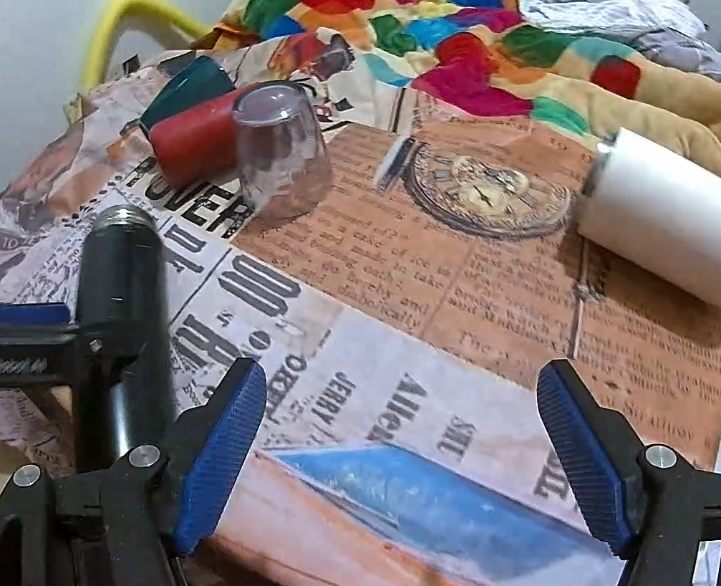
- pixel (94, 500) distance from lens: 7 cm.
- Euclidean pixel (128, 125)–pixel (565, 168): 59 cm.
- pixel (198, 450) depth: 8 cm.
